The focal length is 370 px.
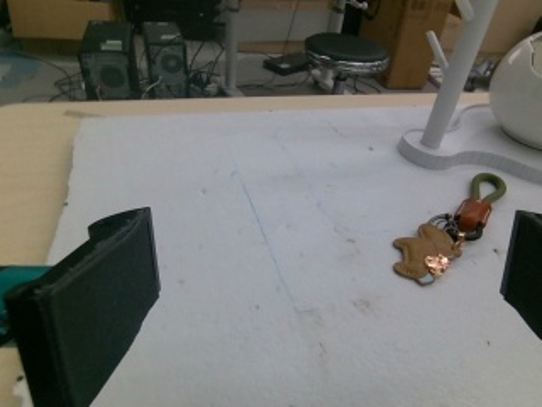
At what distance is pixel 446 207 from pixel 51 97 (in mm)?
2027

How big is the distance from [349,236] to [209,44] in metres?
2.65

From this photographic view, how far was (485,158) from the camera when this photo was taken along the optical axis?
0.37 meters

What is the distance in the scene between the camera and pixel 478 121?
0.43 metres

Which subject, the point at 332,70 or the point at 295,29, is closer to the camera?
the point at 332,70

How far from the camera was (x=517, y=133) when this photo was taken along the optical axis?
0.38m

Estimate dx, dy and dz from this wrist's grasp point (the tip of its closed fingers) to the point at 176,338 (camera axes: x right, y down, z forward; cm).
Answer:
(-6.7, 6.5, 8.8)

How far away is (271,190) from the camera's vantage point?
0.31 meters

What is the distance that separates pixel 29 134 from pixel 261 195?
9.84 inches

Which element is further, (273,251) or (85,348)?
(273,251)

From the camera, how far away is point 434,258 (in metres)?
0.25

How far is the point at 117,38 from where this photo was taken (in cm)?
147.5

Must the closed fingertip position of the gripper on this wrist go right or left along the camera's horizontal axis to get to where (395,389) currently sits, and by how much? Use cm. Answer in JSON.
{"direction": "right", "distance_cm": 4.8}

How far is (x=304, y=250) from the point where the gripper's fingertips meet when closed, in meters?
0.15

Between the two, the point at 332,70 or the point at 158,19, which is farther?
the point at 158,19

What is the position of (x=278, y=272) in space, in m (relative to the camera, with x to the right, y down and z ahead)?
(0.005, 0.045, 0.240)

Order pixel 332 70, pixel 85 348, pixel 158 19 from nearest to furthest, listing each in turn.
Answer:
pixel 85 348 < pixel 332 70 < pixel 158 19

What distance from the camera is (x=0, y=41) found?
2.34m

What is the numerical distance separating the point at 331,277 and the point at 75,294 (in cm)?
19.6

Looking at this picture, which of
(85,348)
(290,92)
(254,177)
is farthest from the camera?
(290,92)

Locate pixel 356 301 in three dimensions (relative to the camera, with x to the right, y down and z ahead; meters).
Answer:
(0.054, 0.061, 0.227)

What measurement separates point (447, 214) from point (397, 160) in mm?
95

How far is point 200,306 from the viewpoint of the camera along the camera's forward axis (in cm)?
21.7

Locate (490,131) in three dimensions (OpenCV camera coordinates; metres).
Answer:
(0.254, -0.083, 0.408)

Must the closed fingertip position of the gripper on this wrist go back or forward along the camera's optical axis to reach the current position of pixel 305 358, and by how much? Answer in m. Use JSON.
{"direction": "forward", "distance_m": 0.083}

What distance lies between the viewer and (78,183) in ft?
0.96

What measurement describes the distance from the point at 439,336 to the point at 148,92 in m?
1.65
